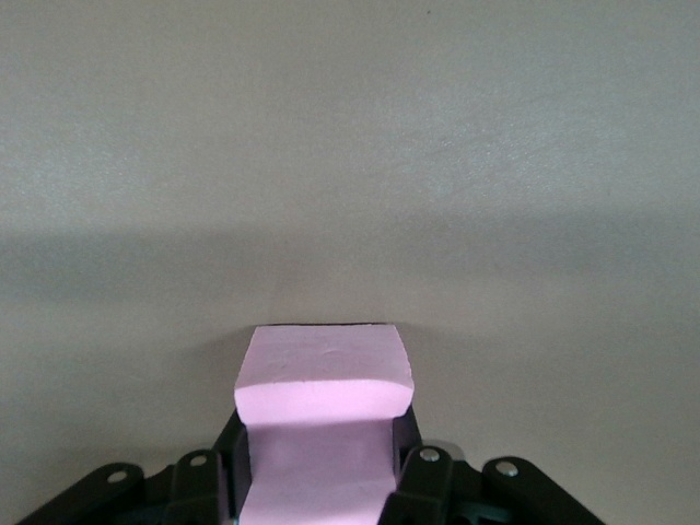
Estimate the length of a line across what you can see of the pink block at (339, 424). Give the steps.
Real span ≈ 4.5 cm
Endpoints: (246, 424), (391, 424)
Apparent span = 391 − 246 = 145 px
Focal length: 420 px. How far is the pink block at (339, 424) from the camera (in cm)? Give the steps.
Distance from the camera = focal length × real span ÷ apparent span = 420 × 4.5 ÷ 145 = 13.0 cm
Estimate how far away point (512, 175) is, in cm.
19.4
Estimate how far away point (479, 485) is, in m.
0.109
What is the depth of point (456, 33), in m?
0.184
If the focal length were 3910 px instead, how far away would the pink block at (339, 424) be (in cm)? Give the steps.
Distance from the camera = focal length × real span ÷ apparent span = 3910 × 4.5 ÷ 145 = 121.3 cm
